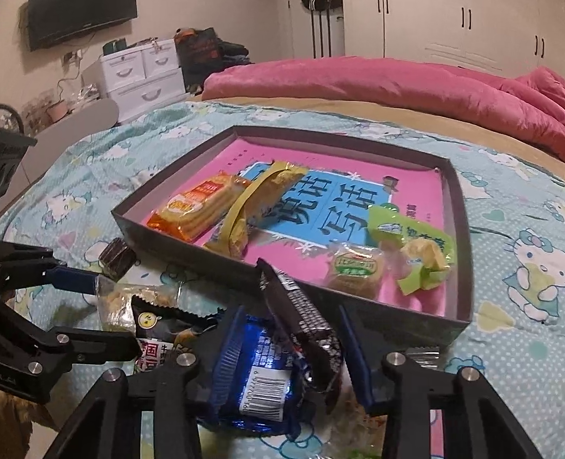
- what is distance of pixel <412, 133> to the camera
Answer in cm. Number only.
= 38.3
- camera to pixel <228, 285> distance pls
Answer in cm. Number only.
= 18.3
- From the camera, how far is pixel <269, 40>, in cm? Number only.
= 257.7
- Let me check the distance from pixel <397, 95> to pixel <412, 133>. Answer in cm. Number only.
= 21.2
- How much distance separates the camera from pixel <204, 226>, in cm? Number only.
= 22.3
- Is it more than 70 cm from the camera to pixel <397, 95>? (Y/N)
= N
